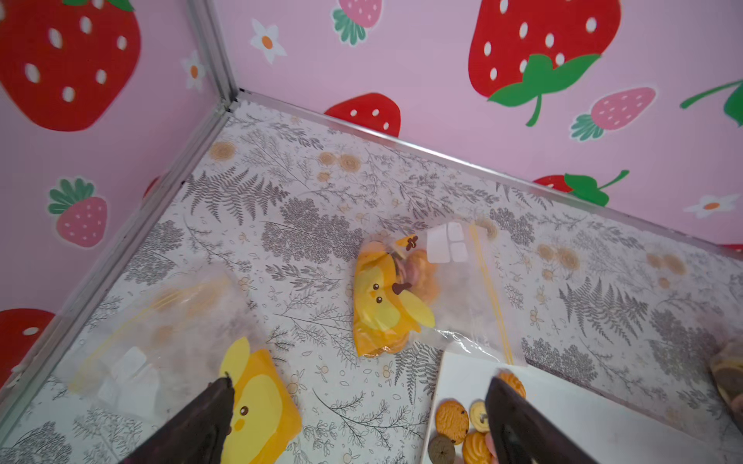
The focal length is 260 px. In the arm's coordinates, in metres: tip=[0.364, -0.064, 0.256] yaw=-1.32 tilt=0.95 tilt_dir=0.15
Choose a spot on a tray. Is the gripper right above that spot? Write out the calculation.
Tray: at (577, 410)
Spot straight below the gripper: (333, 384)
Offset right in the picture ≈ 0.313 m
Offset up in the picture ≈ -0.028 m
Picture right, in the arm's axes = (cos(yaw), sin(yaw)) = (cos(-1.32), sin(-1.32)) = (0.248, -0.969)
Picture up, in the arm's axes = (-sin(yaw), cos(yaw)) = (0.969, 0.248)
Move = offset right × picture right + offset up × picture up = 0.313 × (0.248, -0.969) + (-0.028) × (0.969, 0.248) = (0.050, -0.310) m
New position = tip + move = (0.364, -0.064) + (0.050, -0.310) = (0.414, -0.374) m
Distance to move = √(0.050² + (-0.310)²) = 0.314 m
Lined up (within 0.02 m)? 0.314 ≥ 0.02, so no
